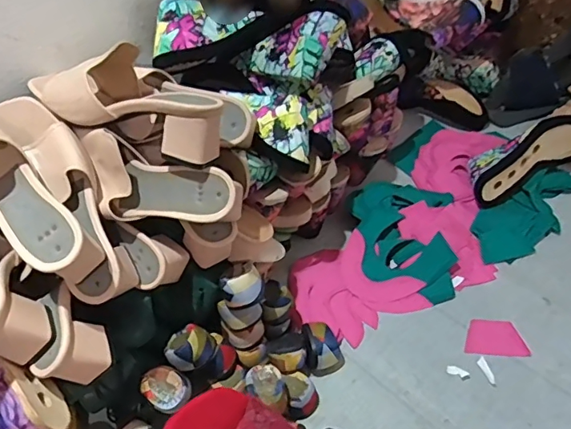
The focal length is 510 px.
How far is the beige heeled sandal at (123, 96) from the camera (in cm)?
53.1
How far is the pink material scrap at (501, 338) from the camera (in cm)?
69.0
